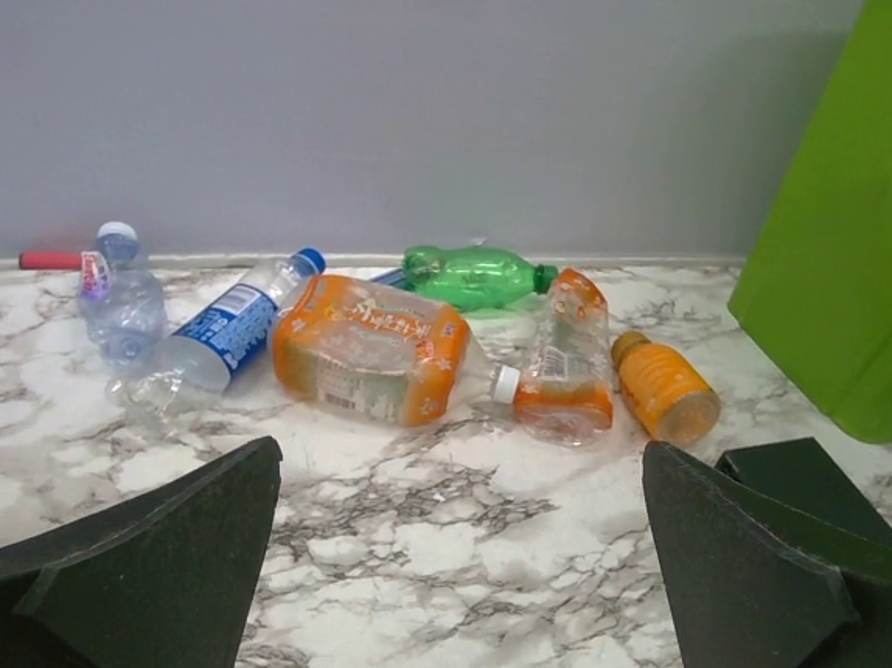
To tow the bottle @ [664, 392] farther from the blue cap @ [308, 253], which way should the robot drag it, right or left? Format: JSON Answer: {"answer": "right"}
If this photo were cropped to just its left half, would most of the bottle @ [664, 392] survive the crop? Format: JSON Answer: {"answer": "no"}
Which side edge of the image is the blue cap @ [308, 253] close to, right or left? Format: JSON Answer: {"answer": "left"}
